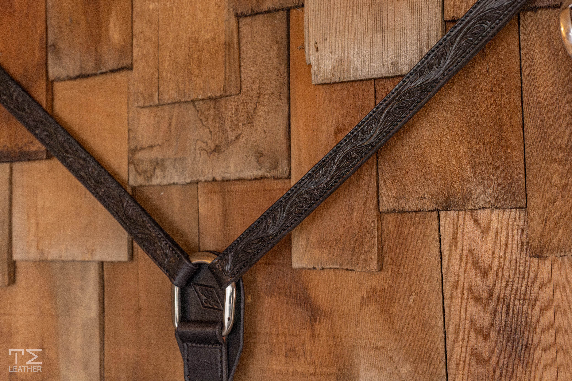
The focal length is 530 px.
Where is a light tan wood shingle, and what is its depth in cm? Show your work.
Location: (310, 148)
Edges: (301, 13), (345, 267)
Span in the image = sqrt((345 - 301)^2 + (267 - 13)^2) = 258 px
True span ≈ 20.7 cm
Distance = focal length * true span / span in the image = 530 * 20.7 / 258 = 42.5 cm
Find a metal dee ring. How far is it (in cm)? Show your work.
Location: (227, 296)
Edges: (189, 257), (231, 328)
Span in the image = sqrt((231 - 189)^2 + (328 - 257)^2) = 82 px
True span ≈ 6.8 cm
Distance = focal length * true span / span in the image = 530 * 6.8 / 82 = 44.0 cm
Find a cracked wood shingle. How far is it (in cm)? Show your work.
Location: (222, 120)
Edges: (138, 185), (287, 66)
Span in the image = sqrt((287 - 138)^2 + (185 - 66)^2) = 191 px
True span ≈ 16.2 cm
Distance = focal length * true span / span in the image = 530 * 16.2 / 191 = 45.0 cm
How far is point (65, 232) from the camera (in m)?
0.488
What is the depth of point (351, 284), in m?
0.426
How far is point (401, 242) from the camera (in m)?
0.416
